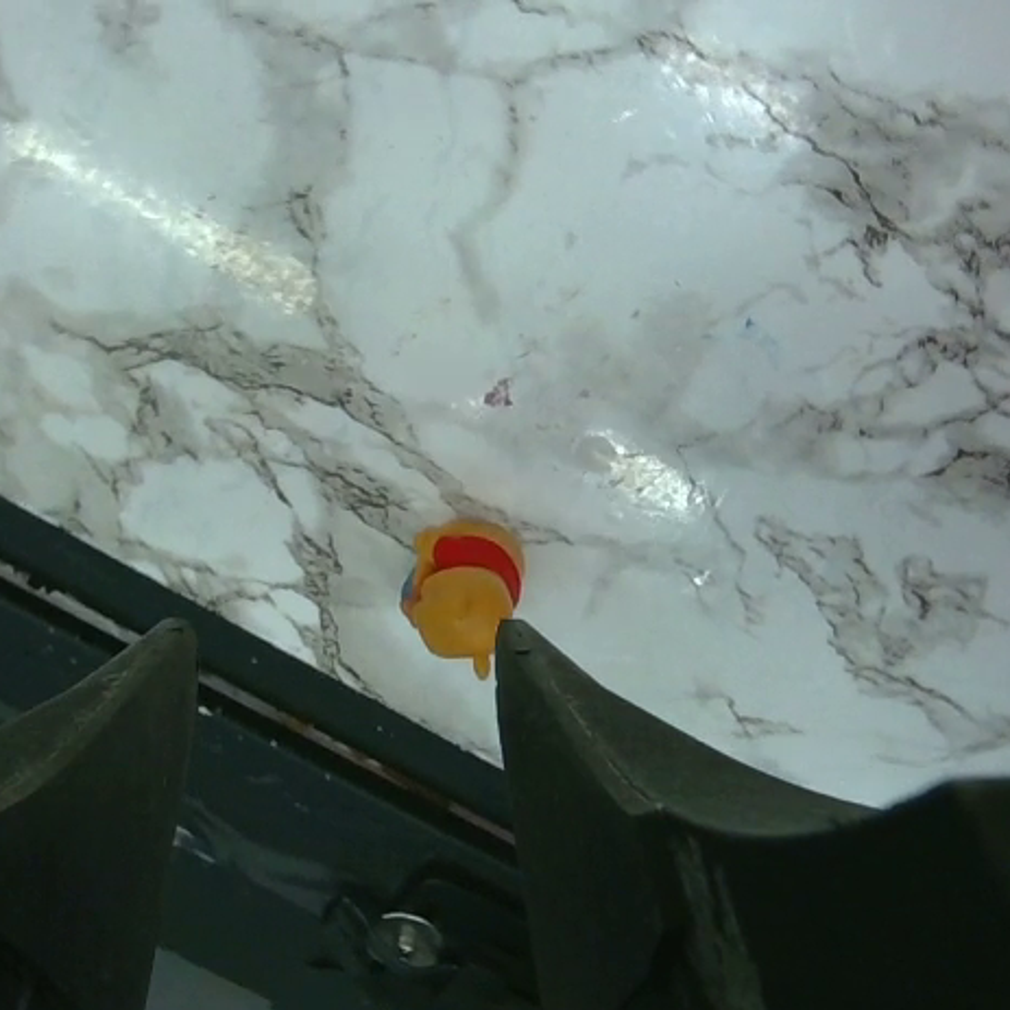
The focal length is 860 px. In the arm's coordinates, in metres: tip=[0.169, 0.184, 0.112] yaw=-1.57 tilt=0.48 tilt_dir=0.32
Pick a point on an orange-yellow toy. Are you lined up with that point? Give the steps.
Orange-yellow toy: pixel (463, 587)
Where the gripper would land: (415, 451)
Gap right in the image ≈ 0.017 m
Gap up in the image ≈ -0.022 m
Image right, in the arm's axes = (cos(yaw), sin(yaw)) = (cos(-1.57), sin(-1.57)) = (0.001, -1.000)
Image up, in the arm's axes = (-sin(yaw), cos(yaw)) = (1.000, 0.001)
Move = gap right * image right + gap up * image up = 0.017 * (0.001, -1.000) + (-0.022) * (1.000, 0.001) = (-0.022, -0.017) m
Target = tip + move = (0.169, 0.184) + (-0.022, -0.017) = (0.147, 0.167) m
Length of the move = sqrt((-0.022)^2 + (-0.017)^2) = 0.028 m
Lined up (within 0.02 m)? 0.028 >= 0.02, so no
